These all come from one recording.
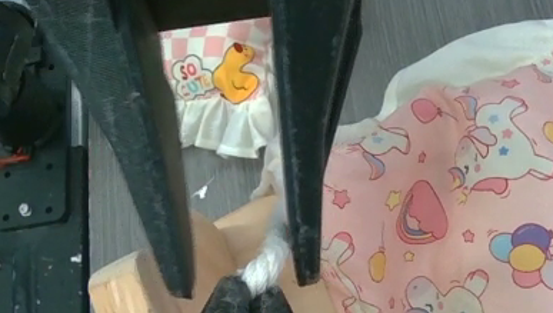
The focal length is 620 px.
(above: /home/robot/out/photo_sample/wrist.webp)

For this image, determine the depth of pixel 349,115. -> 511 mm
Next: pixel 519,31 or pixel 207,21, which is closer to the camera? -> pixel 207,21
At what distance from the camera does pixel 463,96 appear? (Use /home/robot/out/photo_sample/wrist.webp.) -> 321 mm
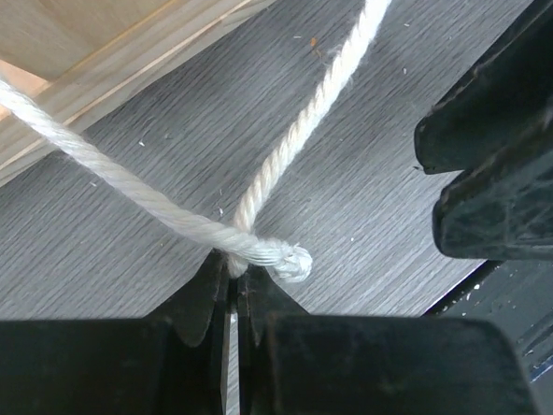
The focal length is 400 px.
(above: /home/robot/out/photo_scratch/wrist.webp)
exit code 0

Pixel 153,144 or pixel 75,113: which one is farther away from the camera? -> pixel 153,144
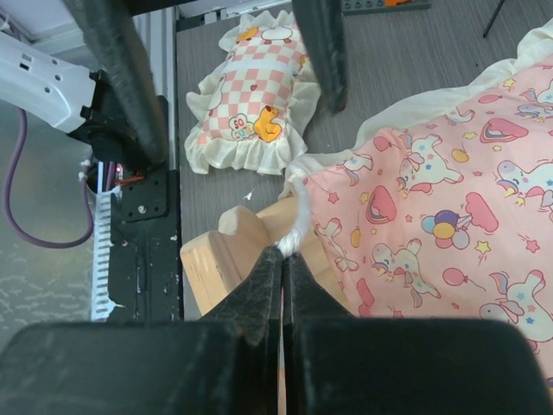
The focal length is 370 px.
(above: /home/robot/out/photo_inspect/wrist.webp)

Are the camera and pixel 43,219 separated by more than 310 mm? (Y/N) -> Y
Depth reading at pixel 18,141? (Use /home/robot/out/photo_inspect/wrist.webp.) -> 612 mm
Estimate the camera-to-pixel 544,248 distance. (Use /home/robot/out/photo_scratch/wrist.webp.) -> 77 mm
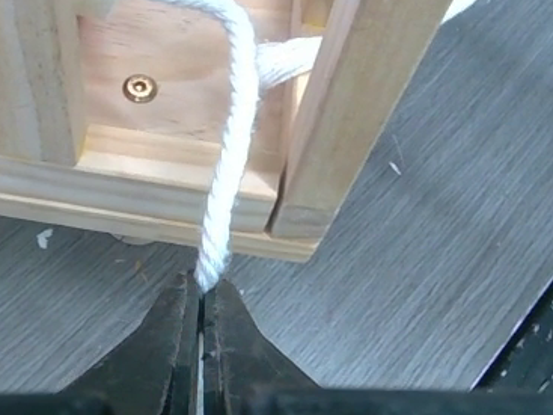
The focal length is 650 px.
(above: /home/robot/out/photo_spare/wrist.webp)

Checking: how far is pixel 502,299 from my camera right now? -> 331 mm
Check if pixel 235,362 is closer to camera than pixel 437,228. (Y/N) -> Y
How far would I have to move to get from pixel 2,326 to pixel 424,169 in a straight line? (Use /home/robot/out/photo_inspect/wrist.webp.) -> 588 mm
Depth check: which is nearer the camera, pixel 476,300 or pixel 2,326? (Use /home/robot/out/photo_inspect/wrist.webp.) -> pixel 476,300
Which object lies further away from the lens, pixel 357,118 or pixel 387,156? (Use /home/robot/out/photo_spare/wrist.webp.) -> pixel 387,156
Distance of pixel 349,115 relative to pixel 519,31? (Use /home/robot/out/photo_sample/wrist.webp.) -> 160 mm
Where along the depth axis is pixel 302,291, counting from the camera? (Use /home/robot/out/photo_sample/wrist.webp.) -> 360 mm
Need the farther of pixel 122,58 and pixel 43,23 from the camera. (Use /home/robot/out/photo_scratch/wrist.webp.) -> pixel 122,58
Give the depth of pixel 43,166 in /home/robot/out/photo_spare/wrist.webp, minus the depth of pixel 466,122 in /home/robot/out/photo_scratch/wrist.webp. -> 75 mm
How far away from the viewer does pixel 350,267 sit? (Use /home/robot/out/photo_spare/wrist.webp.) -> 323 mm
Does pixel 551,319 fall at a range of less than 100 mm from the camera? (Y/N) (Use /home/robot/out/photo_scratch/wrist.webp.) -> N
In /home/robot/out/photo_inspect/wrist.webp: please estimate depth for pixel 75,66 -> 423 mm
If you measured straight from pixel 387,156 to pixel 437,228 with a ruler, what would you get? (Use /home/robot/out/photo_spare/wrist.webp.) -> 47 mm
